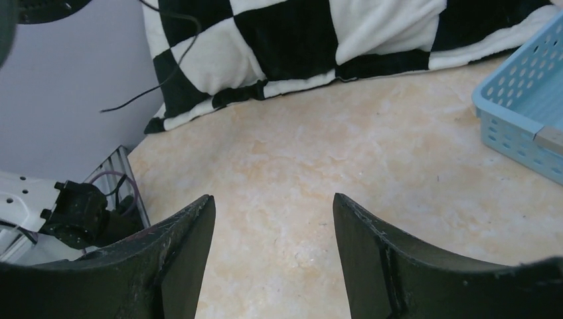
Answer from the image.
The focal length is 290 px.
> what sideways move puts the gripper in line with the blue basket at pixel (518,96) in meters? Digits only. Count left as positive.
-0.261
> how far forward along the gripper's axis is the blue basket at pixel (518,96) relative to the finger tips
Report lengths in meters. Digits only.
0.171
